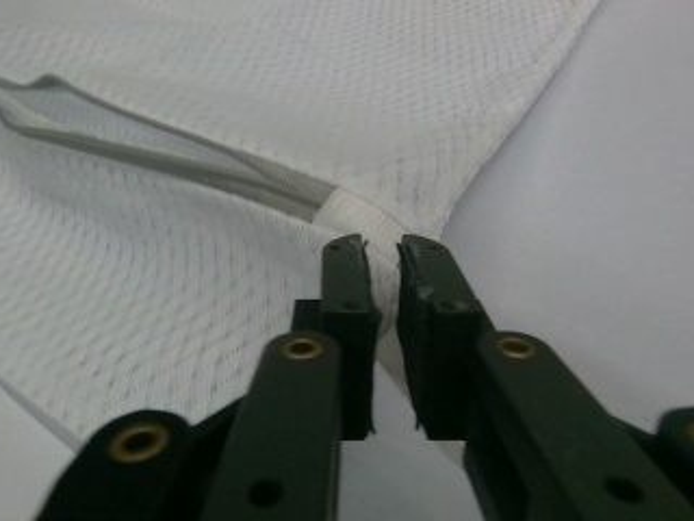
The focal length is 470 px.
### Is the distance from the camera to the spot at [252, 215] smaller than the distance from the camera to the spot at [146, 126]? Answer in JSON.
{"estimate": true}

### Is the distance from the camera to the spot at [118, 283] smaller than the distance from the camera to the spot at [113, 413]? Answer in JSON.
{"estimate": false}

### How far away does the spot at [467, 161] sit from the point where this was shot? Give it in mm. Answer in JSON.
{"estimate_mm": 192}

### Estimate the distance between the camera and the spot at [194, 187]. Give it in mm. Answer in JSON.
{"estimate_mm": 182}

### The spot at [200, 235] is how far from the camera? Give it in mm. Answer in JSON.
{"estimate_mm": 172}

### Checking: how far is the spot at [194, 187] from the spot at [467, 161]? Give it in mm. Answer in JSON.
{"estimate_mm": 109}

